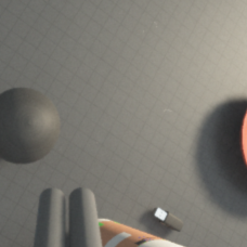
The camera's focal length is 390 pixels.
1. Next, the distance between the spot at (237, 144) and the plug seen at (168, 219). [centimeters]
approx. 12.8 centimeters
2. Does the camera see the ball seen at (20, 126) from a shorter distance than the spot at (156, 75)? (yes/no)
yes
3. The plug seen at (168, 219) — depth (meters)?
approx. 0.416 meters
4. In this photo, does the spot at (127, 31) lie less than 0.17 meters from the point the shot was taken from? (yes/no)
no
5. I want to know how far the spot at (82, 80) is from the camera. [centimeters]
approx. 39.8 centimeters
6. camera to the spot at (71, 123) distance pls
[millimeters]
approx. 388 millimeters
